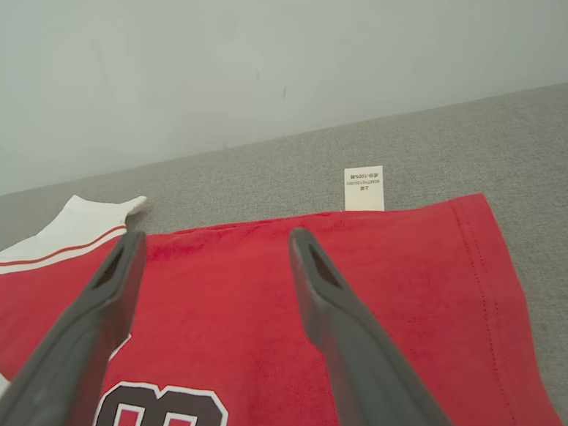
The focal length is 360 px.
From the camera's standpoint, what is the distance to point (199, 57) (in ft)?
1.630

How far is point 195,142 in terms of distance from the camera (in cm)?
58.5

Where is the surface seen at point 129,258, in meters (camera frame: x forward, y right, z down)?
(0.084, -0.038, 0.011)

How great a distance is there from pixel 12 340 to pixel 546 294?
33.6 cm

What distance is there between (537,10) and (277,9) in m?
0.303

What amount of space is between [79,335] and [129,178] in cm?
39.0

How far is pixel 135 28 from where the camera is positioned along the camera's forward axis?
1.554ft

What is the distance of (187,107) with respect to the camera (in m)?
0.546

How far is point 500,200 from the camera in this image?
0.252 meters

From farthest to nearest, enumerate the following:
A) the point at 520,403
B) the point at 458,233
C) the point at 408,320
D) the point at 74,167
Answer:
the point at 74,167, the point at 458,233, the point at 408,320, the point at 520,403

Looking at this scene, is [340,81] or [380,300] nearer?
[380,300]

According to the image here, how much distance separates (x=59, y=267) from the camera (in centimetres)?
28.2

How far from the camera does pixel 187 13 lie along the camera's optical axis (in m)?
0.459

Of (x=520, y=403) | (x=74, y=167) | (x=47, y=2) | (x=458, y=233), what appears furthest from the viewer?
(x=74, y=167)

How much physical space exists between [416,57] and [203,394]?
0.472 meters

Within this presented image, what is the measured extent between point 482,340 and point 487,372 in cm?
1.4

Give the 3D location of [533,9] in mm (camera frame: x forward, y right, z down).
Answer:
(442, 289, -237)

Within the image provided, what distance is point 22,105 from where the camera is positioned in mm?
559

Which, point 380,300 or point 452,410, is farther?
point 380,300

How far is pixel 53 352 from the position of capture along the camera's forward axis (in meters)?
0.059

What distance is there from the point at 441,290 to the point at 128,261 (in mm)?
164

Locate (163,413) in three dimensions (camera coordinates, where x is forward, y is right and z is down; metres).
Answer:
(0.184, -0.063, 0.106)

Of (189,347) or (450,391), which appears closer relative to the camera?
(450,391)
